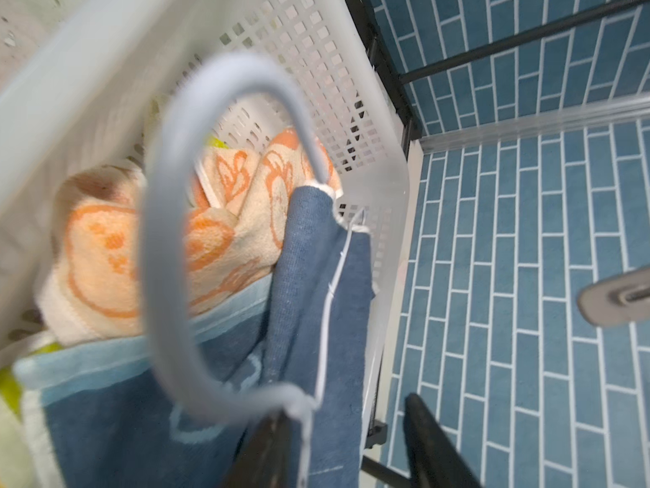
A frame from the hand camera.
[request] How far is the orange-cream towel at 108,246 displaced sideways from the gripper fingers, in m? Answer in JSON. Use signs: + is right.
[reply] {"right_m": -0.097}
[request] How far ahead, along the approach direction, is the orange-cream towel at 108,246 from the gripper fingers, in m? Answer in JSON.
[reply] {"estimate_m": 0.040}
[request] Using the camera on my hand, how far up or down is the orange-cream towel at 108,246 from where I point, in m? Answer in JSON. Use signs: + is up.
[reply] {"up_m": 0.036}
